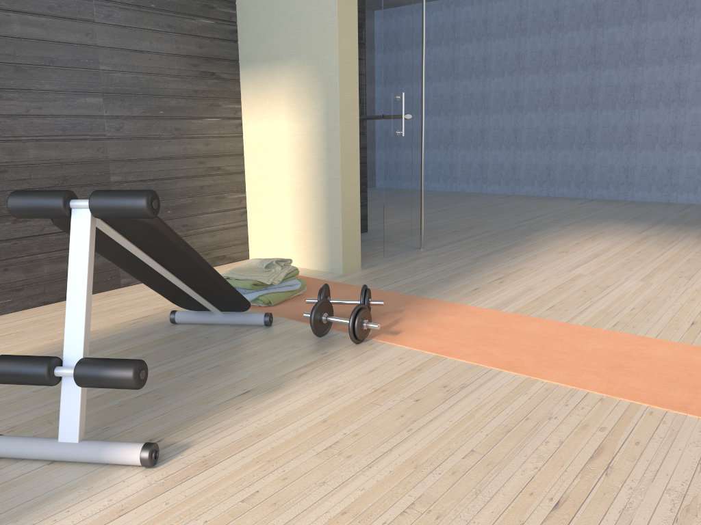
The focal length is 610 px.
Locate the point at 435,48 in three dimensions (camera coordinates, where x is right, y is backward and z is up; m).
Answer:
(1.26, -9.00, 3.18)

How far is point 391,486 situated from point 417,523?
161mm

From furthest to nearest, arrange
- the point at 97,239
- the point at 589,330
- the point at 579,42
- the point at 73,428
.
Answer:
the point at 579,42 > the point at 589,330 > the point at 97,239 > the point at 73,428

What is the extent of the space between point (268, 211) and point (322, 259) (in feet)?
1.85

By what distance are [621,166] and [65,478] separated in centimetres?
759

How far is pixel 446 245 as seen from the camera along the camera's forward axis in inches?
192

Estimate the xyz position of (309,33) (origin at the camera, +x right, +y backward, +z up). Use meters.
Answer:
(-0.26, -3.76, 1.42)

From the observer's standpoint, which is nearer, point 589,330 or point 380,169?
point 589,330

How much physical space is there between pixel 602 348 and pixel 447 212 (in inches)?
175

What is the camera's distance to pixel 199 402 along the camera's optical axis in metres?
2.08

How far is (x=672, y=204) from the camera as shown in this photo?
23.6 ft

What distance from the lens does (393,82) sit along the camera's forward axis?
164 inches

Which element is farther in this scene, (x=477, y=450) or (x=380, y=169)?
(x=380, y=169)

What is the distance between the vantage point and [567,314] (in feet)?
9.87

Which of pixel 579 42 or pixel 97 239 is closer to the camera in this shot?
pixel 97 239

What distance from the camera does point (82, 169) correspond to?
3.40 metres

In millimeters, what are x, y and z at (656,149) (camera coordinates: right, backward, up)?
(3735, -7403, 1382)

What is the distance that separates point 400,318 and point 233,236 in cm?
179

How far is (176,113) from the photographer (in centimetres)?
383

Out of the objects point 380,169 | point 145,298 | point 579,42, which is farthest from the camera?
point 579,42

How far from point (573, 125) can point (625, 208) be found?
1.57 metres

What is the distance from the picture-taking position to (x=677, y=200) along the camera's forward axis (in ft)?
24.2

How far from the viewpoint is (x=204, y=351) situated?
2578 millimetres
